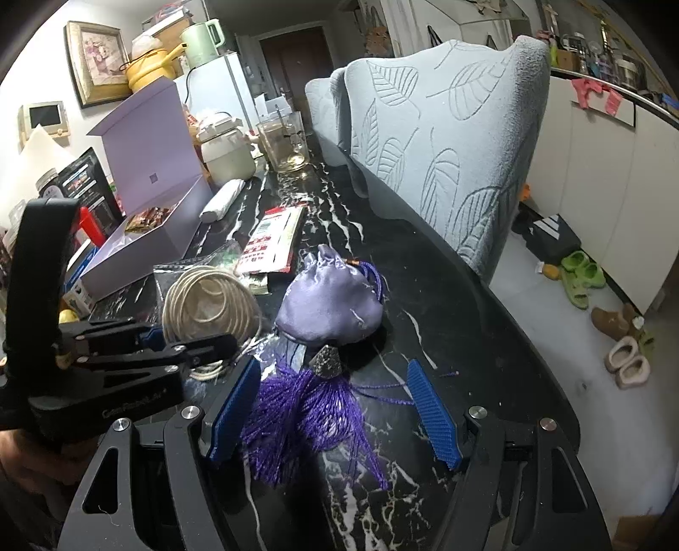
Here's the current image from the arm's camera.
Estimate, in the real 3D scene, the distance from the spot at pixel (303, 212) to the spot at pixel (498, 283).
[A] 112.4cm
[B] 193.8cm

[A] 112.4cm

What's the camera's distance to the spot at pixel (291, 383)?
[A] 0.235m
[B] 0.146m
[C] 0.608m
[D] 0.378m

[B] 0.146m

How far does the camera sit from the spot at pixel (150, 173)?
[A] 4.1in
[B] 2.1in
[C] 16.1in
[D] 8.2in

[C] 16.1in

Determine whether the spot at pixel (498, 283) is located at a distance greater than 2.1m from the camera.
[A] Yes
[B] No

[B] No

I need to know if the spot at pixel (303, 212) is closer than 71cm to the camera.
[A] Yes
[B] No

[A] Yes

